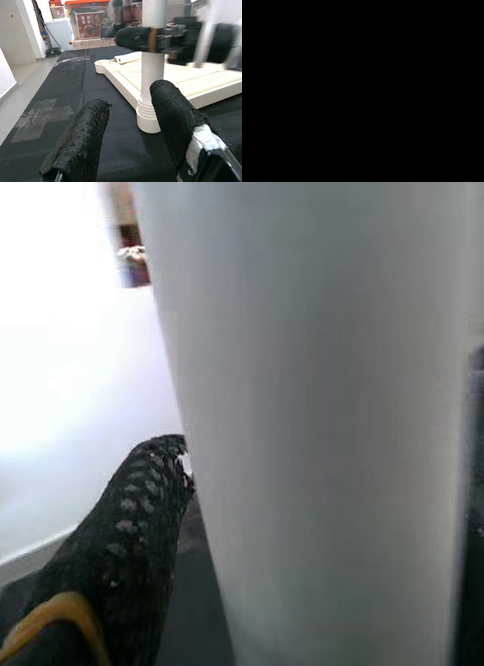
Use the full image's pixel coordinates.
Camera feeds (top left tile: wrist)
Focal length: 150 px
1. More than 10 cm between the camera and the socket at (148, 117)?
Yes.
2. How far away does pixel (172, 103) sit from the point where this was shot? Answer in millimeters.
74 mm.
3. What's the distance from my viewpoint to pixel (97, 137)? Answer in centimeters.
7.0 cm.
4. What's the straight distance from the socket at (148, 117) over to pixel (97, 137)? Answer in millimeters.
181 mm.
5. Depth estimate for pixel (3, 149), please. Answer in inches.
10.2 in.
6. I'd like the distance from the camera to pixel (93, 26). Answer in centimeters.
110.9 cm.
